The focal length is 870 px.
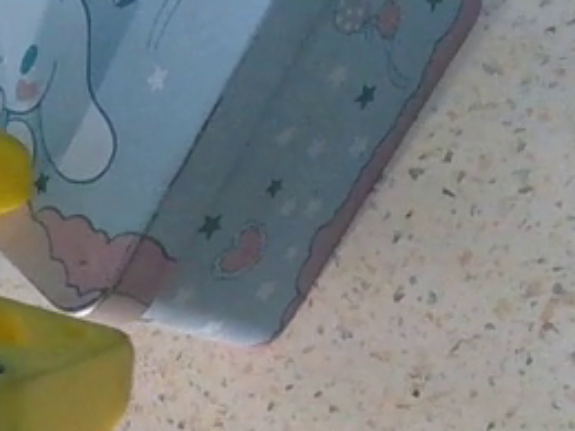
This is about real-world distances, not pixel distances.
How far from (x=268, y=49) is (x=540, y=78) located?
8.0cm

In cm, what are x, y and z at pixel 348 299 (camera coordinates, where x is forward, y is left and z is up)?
(24.7, -1.7, -2.4)

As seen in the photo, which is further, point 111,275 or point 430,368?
point 430,368

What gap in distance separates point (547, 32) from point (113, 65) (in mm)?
112

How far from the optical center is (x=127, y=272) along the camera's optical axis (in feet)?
0.64

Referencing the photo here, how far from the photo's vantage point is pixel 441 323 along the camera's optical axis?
229 mm

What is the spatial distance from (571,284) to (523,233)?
1.9 cm

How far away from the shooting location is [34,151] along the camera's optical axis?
0.22 m

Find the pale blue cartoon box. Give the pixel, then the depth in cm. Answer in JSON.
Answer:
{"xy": [166, 78], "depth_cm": 20.1}

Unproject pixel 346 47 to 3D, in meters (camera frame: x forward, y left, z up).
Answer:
(0.213, -0.013, 0.039)

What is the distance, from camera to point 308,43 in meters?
0.20

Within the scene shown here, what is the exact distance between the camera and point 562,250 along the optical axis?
0.715 ft

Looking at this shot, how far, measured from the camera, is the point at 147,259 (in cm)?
19.9

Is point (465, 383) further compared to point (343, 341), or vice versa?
point (343, 341)

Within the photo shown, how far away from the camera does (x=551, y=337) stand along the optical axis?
8.39 inches

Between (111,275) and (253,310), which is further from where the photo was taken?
(253,310)

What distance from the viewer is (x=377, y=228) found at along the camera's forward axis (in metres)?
0.25

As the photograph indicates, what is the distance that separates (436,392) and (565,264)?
0.148 ft
